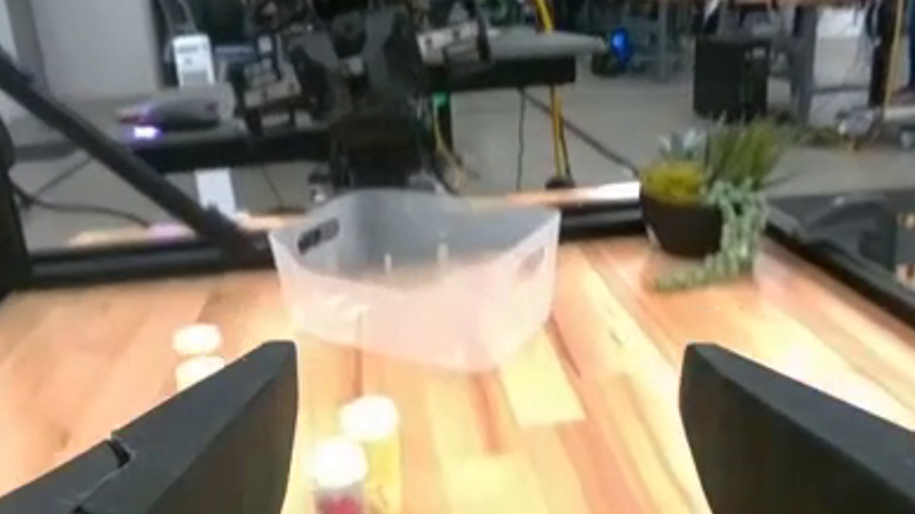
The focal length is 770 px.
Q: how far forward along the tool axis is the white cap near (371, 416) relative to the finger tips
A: 0.226 m
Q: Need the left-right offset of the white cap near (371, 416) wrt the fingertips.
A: 0.037 m to the left
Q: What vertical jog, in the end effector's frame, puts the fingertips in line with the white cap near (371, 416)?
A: 0.156 m down
